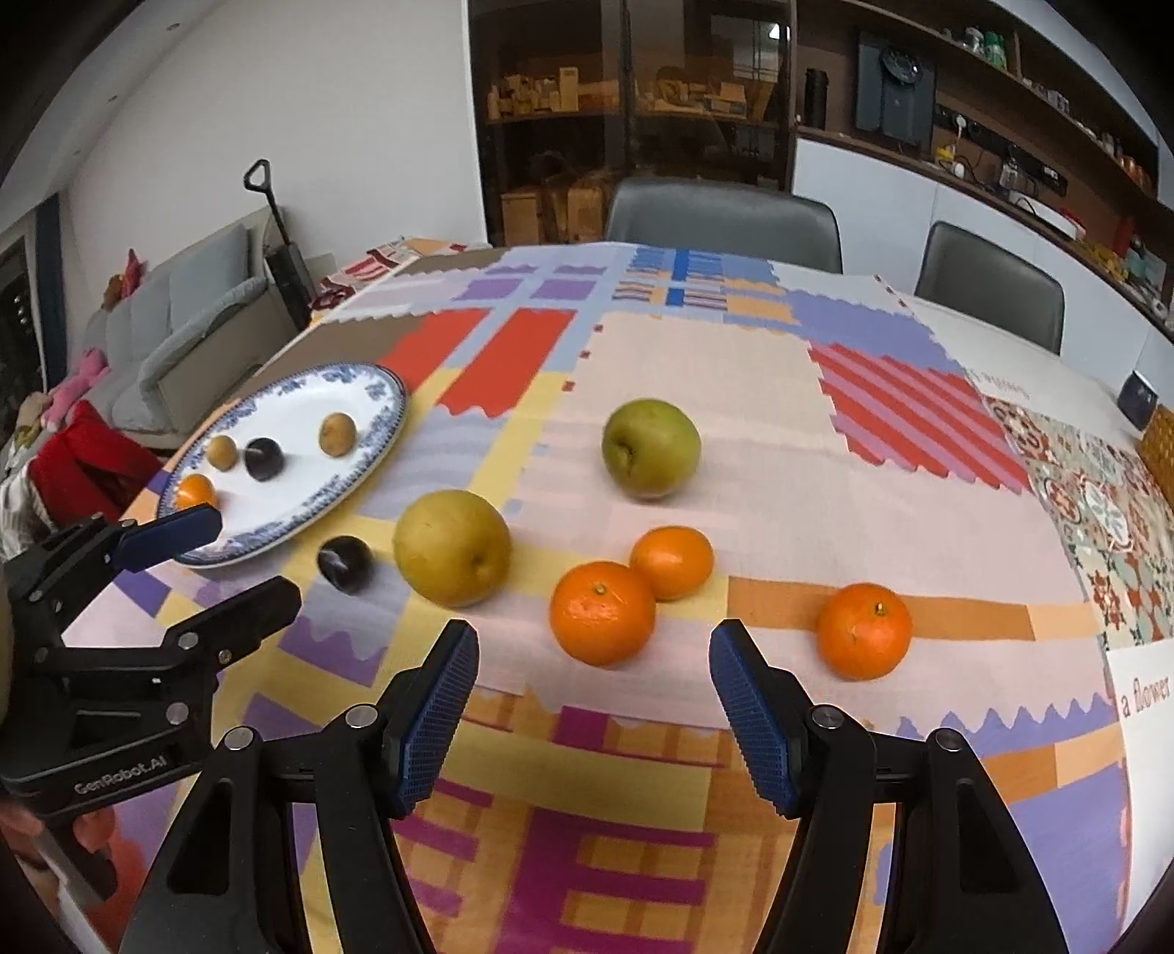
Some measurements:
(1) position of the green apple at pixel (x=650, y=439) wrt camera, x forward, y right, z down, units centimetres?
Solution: (20.4, 2.6, -3.1)
